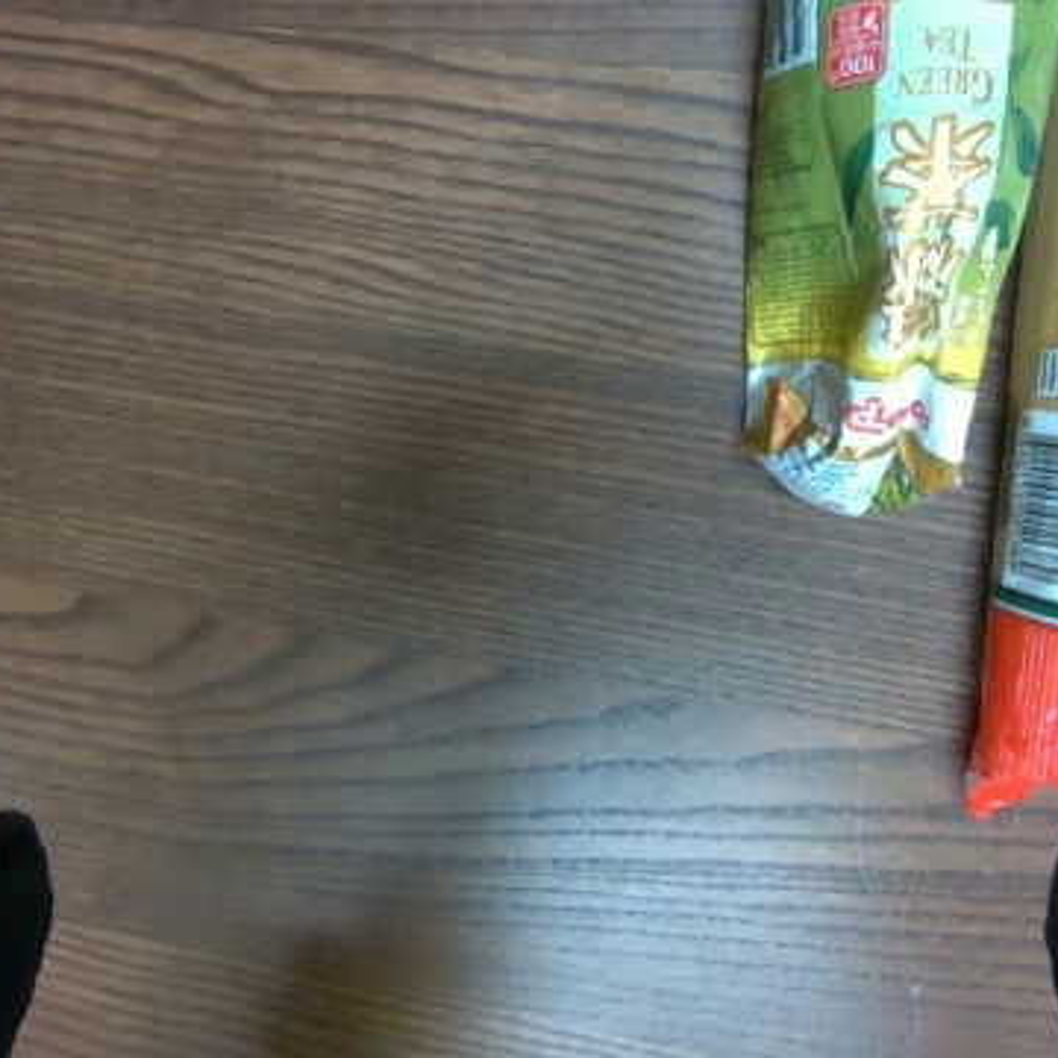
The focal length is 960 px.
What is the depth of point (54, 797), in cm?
31.8
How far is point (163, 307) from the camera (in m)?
0.272
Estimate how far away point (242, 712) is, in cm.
29.9
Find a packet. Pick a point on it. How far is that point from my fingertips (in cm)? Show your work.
Where the fingertips would meet: at (524, 871), depth ≈ 9.5 cm
Packet: at (903, 92), depth ≈ 18.7 cm
Forward = object depth - fingertip depth = 18.7 - 9.5 = 9.2 cm
Right of the fingertips ≈ 7.4 cm
Down from the fingertips ≈ -12.1 cm
Straight-line distance = √(forward² + right² + down²) = √(9.2² + 7.4² + (-12.1)²) = 16.9 cm
